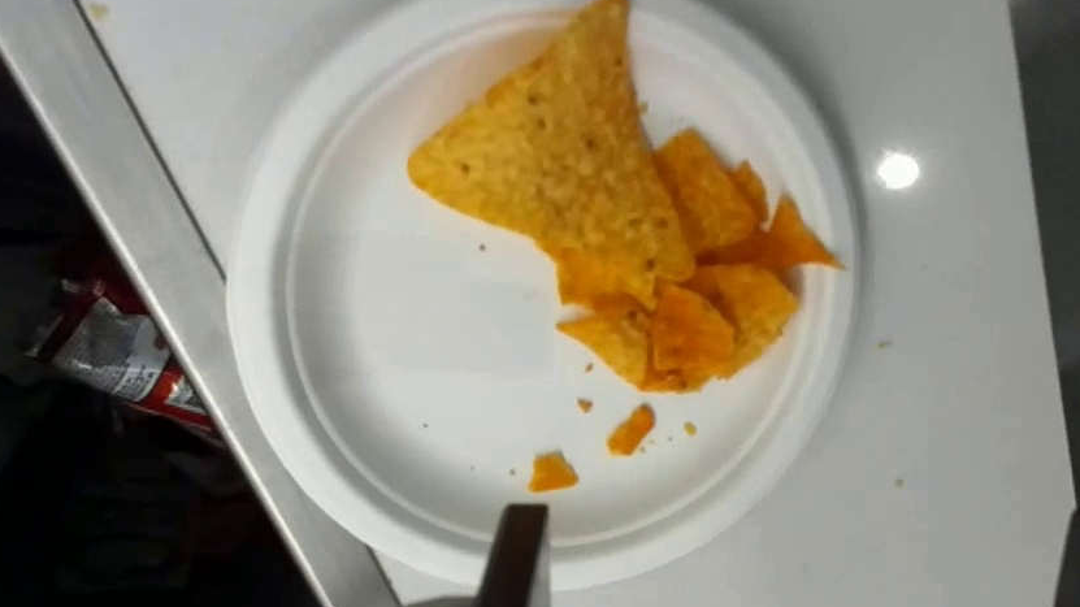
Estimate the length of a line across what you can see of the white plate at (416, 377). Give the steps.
Physical span ≈ 14.9 cm
Opposite edges: (229, 272), (853, 288)
Span in pixels = √((853 − 229)² + (288 − 272)²) = 624 px
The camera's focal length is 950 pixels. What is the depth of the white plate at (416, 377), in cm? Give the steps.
Depth = focal length × physical span / span in pixels = 950 × 14.9 / 624 = 22.7 cm
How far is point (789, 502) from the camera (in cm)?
28.0
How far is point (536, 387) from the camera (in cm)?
24.7
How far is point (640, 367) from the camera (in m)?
0.24
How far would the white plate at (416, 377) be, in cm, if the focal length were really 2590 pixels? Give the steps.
Depth = focal length × physical span / span in pixels = 2590 × 14.9 / 624 = 61.8 cm
